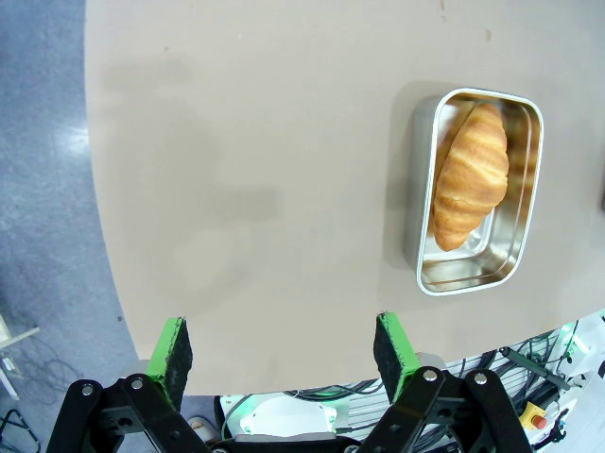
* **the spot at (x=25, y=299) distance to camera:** 120 cm
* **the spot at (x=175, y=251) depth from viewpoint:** 31 cm
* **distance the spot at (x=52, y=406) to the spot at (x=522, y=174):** 231 cm
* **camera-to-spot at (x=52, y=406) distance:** 143 cm
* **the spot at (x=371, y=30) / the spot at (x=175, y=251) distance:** 27 cm
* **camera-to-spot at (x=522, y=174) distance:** 30 cm
